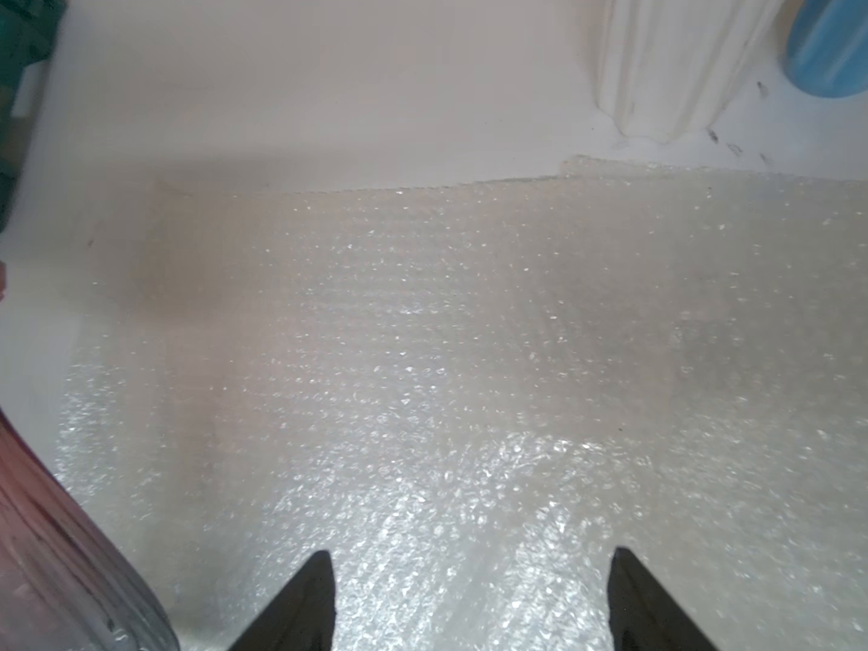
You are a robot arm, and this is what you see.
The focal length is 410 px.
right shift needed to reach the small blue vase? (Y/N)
Y

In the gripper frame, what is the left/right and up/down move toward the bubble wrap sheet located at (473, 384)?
Right 0.5 centimetres, then down 4.1 centimetres

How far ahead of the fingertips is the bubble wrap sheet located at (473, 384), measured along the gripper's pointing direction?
Approx. 14.6 centimetres

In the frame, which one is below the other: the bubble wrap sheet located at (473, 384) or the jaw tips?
The jaw tips

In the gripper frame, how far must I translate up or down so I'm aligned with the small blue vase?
Up 12.7 centimetres

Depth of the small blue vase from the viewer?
Approx. 19.9 centimetres

